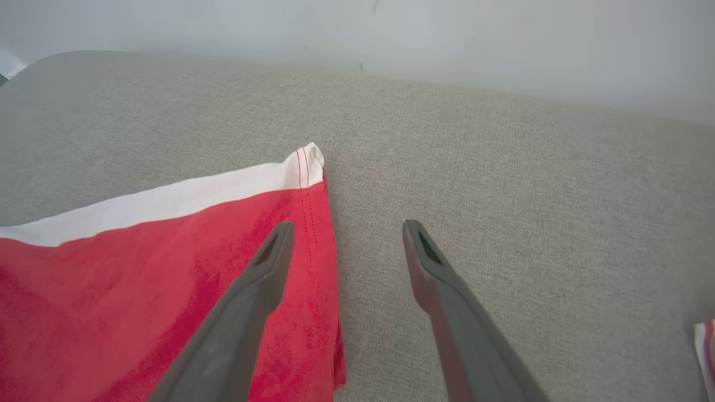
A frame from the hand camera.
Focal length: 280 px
| 3D distance between the garment at (140, 252) and the point at (280, 57) | 0.406 metres |
| the point at (445, 177) depth | 0.207 metres |
| lens-to-point at (516, 32) distance | 0.324 metres |
| depth of the garment at (140, 252) | 0.192 metres |
| the point at (105, 194) camera distance | 0.227 metres |
| estimated depth of the point at (72, 94) | 0.311 metres |
